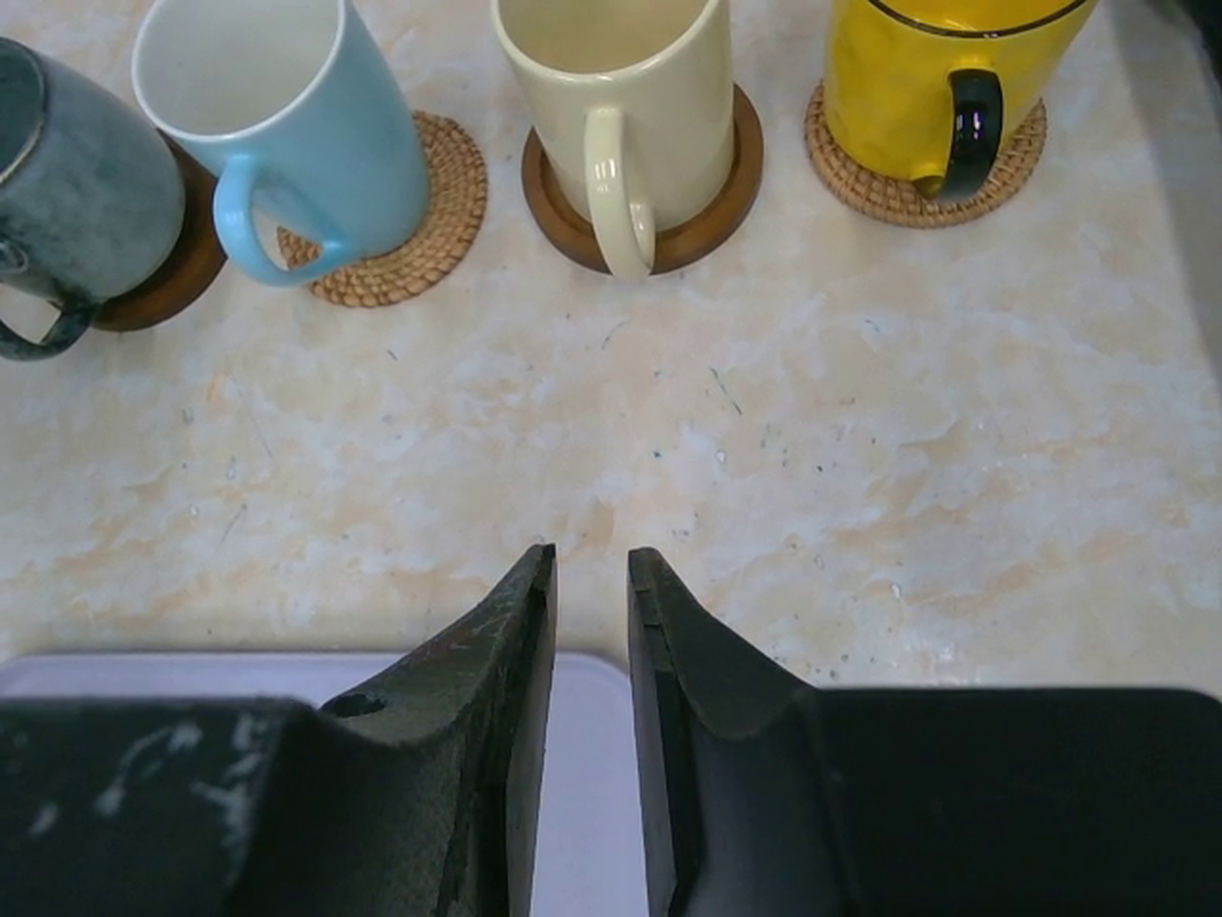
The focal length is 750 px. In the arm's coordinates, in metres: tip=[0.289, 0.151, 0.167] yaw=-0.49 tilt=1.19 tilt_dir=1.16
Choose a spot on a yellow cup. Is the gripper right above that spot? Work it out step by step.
Yellow cup: pixel (930, 81)
Where the gripper would land: (672, 634)
Offset right in the picture ≈ 0.100 m
Offset up in the picture ≈ 0.172 m
Picture right, in the arm's axes = (cos(yaw), sin(yaw)) = (cos(-0.49), sin(-0.49)) = (0.882, -0.471)
Picture up, in the arm's axes = (-sin(yaw), cos(yaw)) = (0.471, 0.882)
Move = offset right * picture right + offset up * picture up = 0.100 * (0.882, -0.471) + 0.172 * (0.471, 0.882) = (0.169, 0.105) m
Goal = tip + move = (0.289, 0.151) + (0.169, 0.105) = (0.458, 0.256) m
Length of the move = sqrt(0.169^2 + 0.105^2) = 0.199 m
Lined up (within 0.02 m)? 0.199 >= 0.02, so no
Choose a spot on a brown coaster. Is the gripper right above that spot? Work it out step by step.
Brown coaster: pixel (684, 243)
Where the gripper would land: (672, 634)
Offset right in the picture ≈ 0.011 m
Offset up in the picture ≈ 0.162 m
Picture right, in the arm's axes = (cos(yaw), sin(yaw)) = (cos(-0.49), sin(-0.49)) = (0.882, -0.471)
Picture up, in the arm's axes = (-sin(yaw), cos(yaw)) = (0.471, 0.882)
Move = offset right * picture right + offset up * picture up = 0.011 * (0.882, -0.471) + 0.162 * (0.471, 0.882) = (0.086, 0.138) m
Goal = tip + move = (0.289, 0.151) + (0.086, 0.138) = (0.375, 0.289) m
Length of the move = sqrt(0.086^2 + 0.138^2) = 0.163 m
Lined up (within 0.02 m)? 0.163 >= 0.02, so no
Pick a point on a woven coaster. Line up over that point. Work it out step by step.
Woven coaster: pixel (388, 277)
Where the gripper would land: (672, 634)
Offset right in the picture ≈ -0.127 m
Offset up in the picture ≈ 0.161 m
Picture right, in the arm's axes = (cos(yaw), sin(yaw)) = (cos(-0.49), sin(-0.49)) = (0.882, -0.471)
Picture up, in the arm's axes = (-sin(yaw), cos(yaw)) = (0.471, 0.882)
Move = offset right * picture right + offset up * picture up = -0.127 * (0.882, -0.471) + 0.161 * (0.471, 0.882) = (-0.036, 0.202) m
Goal = tip + move = (0.289, 0.151) + (-0.036, 0.202) = (0.253, 0.353) m
Length of the move = sqrt((-0.036)^2 + 0.202^2) = 0.205 m
Lined up before moving (within 0.02 m)? 0.205 >= 0.02, so no
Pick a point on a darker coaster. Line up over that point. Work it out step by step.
Darker coaster: pixel (193, 266)
Where the gripper would land: (672, 634)
Offset right in the picture ≈ -0.227 m
Offset up in the picture ≈ 0.175 m
Picture right, in the arm's axes = (cos(yaw), sin(yaw)) = (cos(-0.49), sin(-0.49)) = (0.882, -0.471)
Picture up, in the arm's axes = (-sin(yaw), cos(yaw)) = (0.471, 0.882)
Move = offset right * picture right + offset up * picture up = -0.227 * (0.882, -0.471) + 0.175 * (0.471, 0.882) = (-0.118, 0.261) m
Goal = tip + move = (0.289, 0.151) + (-0.118, 0.261) = (0.171, 0.412) m
Length of the move = sqrt((-0.118)^2 + 0.261^2) = 0.286 m
Lined up before moving (within 0.02 m)? 0.286 >= 0.02, so no
